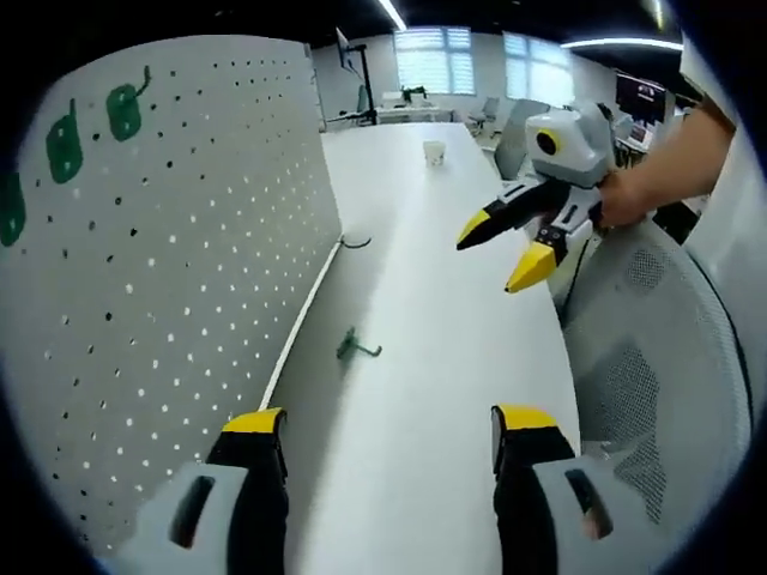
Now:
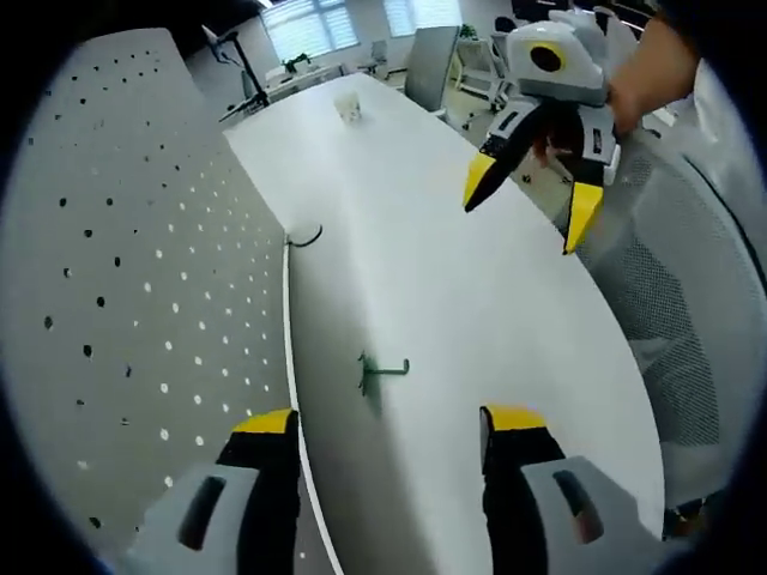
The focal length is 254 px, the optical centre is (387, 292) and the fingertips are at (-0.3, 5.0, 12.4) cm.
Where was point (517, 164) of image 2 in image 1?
[512, 229]
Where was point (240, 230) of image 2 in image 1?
[301, 224]
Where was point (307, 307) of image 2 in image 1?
[331, 291]
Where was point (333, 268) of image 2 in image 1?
[364, 271]
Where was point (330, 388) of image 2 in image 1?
[317, 345]
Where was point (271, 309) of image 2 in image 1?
[299, 288]
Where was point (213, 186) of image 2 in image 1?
[294, 183]
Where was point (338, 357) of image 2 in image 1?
[334, 327]
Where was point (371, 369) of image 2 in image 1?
[353, 343]
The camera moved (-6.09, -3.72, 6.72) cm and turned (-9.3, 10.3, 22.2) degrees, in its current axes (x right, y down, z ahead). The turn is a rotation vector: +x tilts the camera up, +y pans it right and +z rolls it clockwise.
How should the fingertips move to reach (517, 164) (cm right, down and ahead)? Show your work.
In image 1: (512, 229)
Lens distortion: too large to triangulate
Depth: about 17.3 cm
Right of the camera: about 10.9 cm
Down from the camera: about -10.7 cm
From the fingertips = (right, down, depth) - fingertips = (10.9, -10.7, 17.3) - (-0.3, 5.0, 12.4) = (11.2, -15.7, 4.9) cm
If I closed now, would that point be between the fingertips? no
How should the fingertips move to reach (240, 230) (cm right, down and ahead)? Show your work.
In image 1: (301, 224)
Lens distortion: too large to triangulate
Depth: about 22.3 cm
Right of the camera: about -15.0 cm
Down from the camera: about -6.3 cm
From the fingertips = (right, down, depth) - fingertips = (-15.0, -6.3, 22.3) - (-0.3, 5.0, 12.4) = (-14.7, -11.3, 9.9) cm
If I closed now, would that point be between the fingertips? no
